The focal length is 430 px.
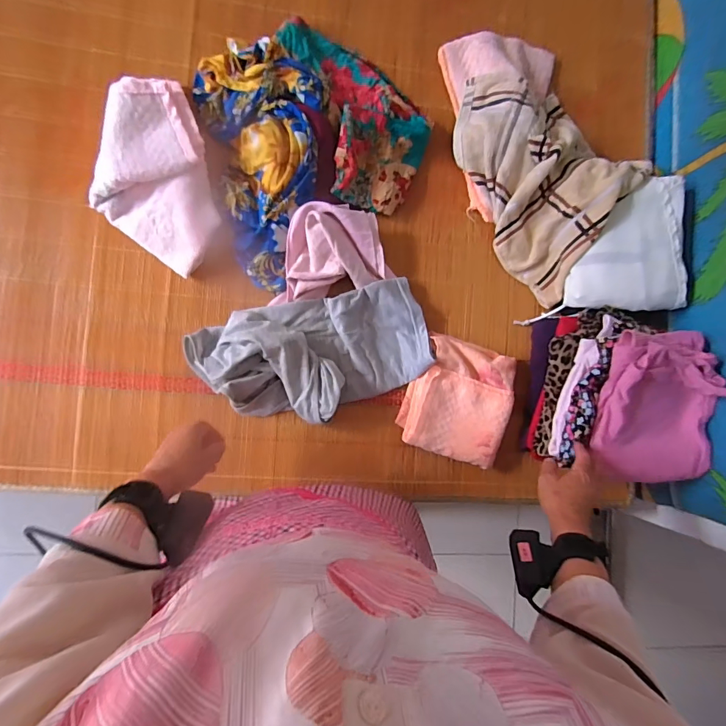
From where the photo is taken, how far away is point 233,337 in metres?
0.64

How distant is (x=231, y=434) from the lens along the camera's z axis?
0.68 m

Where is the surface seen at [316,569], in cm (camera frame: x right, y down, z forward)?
(-2.9, 12.9, 26.8)

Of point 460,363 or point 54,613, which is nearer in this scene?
point 54,613

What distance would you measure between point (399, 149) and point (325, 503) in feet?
1.87

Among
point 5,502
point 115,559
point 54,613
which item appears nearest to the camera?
point 54,613

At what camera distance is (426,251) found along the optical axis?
734mm

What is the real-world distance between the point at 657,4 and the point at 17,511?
2155 millimetres

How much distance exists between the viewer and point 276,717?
17.2 centimetres

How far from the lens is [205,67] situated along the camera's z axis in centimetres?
68.3

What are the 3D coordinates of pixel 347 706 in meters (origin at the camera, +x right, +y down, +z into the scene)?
(-0.007, 0.146, 0.182)

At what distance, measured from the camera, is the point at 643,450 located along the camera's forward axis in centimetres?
65.1

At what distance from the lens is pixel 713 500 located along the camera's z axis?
0.66 metres

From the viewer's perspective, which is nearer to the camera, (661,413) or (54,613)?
(54,613)

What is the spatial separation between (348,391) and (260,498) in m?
0.26

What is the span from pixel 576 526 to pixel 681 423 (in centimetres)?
29.4

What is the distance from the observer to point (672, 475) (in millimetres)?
655

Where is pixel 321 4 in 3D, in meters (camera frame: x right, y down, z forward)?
(-0.073, -0.623, 0.744)

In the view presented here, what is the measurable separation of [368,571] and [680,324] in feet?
2.33

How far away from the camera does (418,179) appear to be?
0.74m

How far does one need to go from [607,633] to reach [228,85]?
861 millimetres

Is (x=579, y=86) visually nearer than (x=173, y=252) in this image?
No

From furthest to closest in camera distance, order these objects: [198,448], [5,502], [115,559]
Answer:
1. [5,502]
2. [198,448]
3. [115,559]
